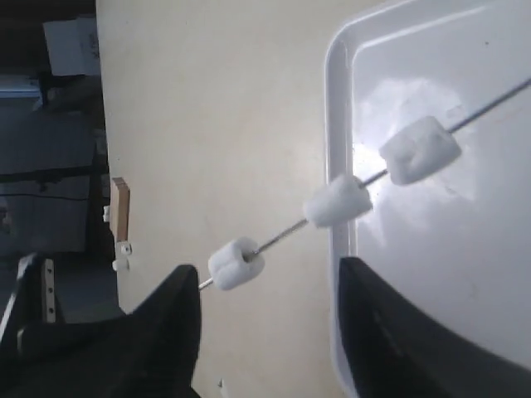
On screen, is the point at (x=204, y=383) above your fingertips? no
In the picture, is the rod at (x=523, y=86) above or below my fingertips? above
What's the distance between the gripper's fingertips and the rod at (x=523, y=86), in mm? 152 millimetres
